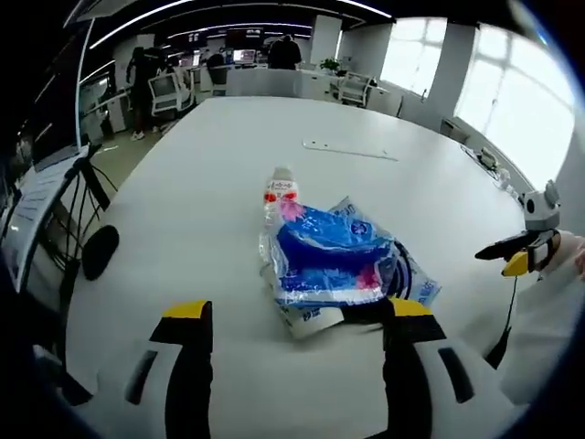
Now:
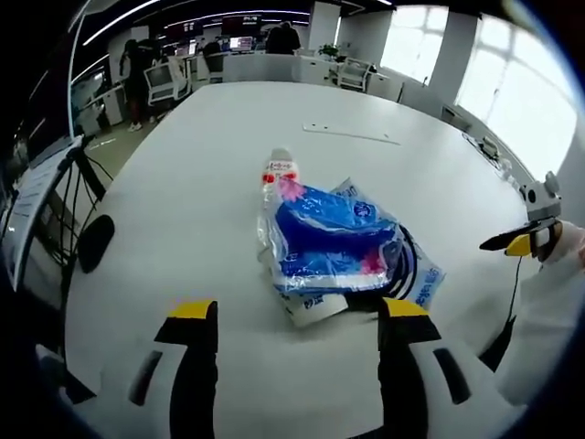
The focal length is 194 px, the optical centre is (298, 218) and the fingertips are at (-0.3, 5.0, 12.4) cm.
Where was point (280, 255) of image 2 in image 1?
[281, 271]
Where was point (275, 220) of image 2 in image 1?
[276, 240]
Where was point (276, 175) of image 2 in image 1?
[277, 194]
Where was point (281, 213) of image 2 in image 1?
[282, 234]
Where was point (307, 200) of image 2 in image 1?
[306, 220]
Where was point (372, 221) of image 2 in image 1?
[368, 239]
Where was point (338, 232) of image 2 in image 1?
[335, 251]
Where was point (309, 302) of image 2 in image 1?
[307, 314]
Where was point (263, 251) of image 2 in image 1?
[265, 267]
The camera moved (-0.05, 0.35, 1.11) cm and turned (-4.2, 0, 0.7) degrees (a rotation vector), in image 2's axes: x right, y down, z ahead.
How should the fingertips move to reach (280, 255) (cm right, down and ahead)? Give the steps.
Match in image 1: (281, 271)
Lens distortion: small
With the camera's turn undone = (281, 271) rotated by (4.2, 0, -0.7) degrees = (282, 256)
Shift in x = 282 - 280 = 2 px, too small to triangulate
Depth ≈ 15.3 cm
Right of the camera = (x - centre x) · depth / focal length = (280 - 298) · 15.3 / 194 = -1.4 cm
Down from the camera = (y - centre y) · depth / focal length = (255 - 218) · 15.3 / 194 = 2.9 cm
Offset = (right, down, depth) - fingertips = (-1.4, 2.9, 15.3) - (-0.3, 5.0, 12.4) = (-1.1, -2.1, 2.9) cm
Is that point where the fingertips would close? no
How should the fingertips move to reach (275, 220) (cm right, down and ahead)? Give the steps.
Match in image 1: (276, 240)
Lens distortion: small
With the camera's turn undone = (276, 240) rotated by (4.2, 0, -0.7) degrees = (276, 226)
Shift in y = 226 - 220 = 6 px, too small to triangulate
Depth ≈ 16.3 cm
Right of the camera = (x - centre x) · depth / focal length = (275 - 298) · 16.3 / 194 = -1.9 cm
Down from the camera = (y - centre y) · depth / focal length = (220 - 218) · 16.3 / 194 = 0.2 cm
Offset = (right, down, depth) - fingertips = (-1.9, 0.2, 16.3) - (-0.3, 5.0, 12.4) = (-1.6, -4.8, 3.9) cm
Is that point where the fingertips would close? no
